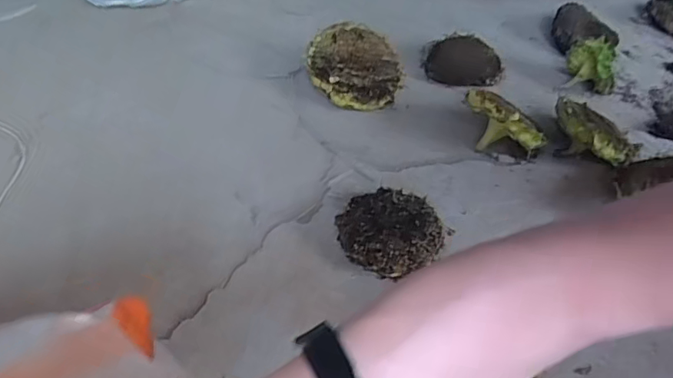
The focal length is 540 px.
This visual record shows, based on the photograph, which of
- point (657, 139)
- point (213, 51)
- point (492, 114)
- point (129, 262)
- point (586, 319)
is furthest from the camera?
point (213, 51)

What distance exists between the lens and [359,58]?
109.1 cm

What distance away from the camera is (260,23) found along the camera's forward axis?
1.346m

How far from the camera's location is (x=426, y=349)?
0.275 metres

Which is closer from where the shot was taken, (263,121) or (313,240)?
(313,240)

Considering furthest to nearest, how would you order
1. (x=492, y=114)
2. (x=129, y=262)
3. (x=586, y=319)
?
1. (x=492, y=114)
2. (x=129, y=262)
3. (x=586, y=319)

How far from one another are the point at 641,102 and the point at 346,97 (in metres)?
0.621

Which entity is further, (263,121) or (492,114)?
(263,121)

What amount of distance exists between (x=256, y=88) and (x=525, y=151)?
539 millimetres

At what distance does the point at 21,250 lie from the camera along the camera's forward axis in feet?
2.553

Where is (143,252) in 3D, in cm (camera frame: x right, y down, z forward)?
(-28.6, 9.4, 81.6)

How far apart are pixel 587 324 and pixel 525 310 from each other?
0.110 ft

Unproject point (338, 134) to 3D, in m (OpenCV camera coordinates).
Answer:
(0.004, -0.100, 1.009)

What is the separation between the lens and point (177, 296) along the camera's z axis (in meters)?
0.737

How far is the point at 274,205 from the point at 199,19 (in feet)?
1.964

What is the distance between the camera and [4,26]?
125.6 cm

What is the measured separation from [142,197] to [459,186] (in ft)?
1.711

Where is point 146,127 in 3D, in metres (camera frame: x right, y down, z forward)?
(-0.344, -0.111, 0.996)

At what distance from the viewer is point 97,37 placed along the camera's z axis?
4.116ft

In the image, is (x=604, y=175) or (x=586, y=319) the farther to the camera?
(x=604, y=175)

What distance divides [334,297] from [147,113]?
523 millimetres

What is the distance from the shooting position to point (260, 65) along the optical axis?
124.5cm

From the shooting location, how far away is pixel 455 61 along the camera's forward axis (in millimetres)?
1163
